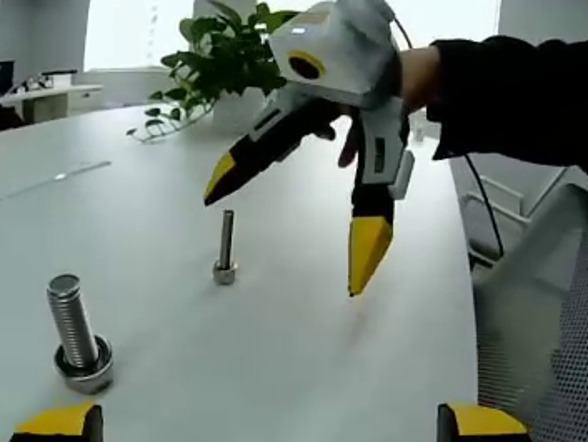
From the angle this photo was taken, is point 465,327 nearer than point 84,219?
Yes

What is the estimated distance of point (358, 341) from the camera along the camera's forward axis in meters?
0.248

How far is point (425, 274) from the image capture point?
0.363 m

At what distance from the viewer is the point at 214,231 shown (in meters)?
0.373

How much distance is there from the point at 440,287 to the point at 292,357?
197mm

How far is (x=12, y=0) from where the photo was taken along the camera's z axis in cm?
315.3

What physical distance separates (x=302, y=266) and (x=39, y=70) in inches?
212.35

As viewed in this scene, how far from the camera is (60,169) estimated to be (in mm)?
501

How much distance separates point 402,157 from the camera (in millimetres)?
217

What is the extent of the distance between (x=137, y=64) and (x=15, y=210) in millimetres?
3460

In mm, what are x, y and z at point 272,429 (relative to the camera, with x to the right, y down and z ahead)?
(-10, 112, 168)

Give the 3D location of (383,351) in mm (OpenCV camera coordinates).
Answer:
(68, 94, 242)

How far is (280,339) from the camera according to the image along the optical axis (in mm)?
237

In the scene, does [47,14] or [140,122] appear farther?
[47,14]

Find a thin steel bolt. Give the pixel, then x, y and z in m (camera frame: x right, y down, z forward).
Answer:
(225, 251), at (-0.055, 0.024, 0.280)

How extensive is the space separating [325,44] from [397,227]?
1.072 feet

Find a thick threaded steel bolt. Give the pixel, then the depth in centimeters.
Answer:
(77, 336), 15.1 centimeters

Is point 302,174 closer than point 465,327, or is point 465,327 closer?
point 465,327

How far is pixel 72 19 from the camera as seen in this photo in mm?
3270
